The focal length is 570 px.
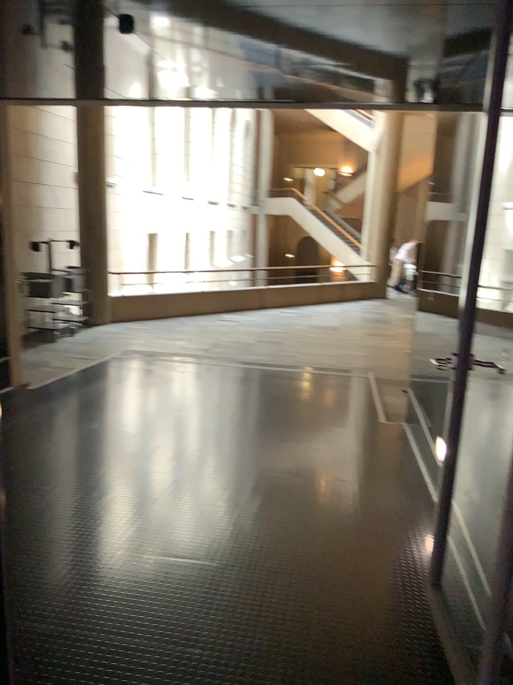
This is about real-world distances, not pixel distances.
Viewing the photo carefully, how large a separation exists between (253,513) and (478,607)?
5.41ft

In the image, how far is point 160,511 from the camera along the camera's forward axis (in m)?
3.27

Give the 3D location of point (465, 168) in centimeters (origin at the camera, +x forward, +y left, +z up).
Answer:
(354, -129, 107)

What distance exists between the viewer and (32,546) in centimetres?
282

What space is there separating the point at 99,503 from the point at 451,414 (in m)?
2.13

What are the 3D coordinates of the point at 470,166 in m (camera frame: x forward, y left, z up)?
(3.44, -1.29, 1.06)

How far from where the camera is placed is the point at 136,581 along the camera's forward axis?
2.58 meters

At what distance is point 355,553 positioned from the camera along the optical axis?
290 cm

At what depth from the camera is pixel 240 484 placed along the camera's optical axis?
144 inches

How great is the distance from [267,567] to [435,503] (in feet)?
2.93

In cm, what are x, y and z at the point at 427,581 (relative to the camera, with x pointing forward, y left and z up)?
(254, -76, -107)

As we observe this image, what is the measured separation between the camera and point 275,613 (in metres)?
2.40

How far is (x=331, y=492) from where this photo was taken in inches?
142

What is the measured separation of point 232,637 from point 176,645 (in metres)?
0.22

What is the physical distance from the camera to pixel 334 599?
251 cm

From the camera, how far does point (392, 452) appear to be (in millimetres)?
4270
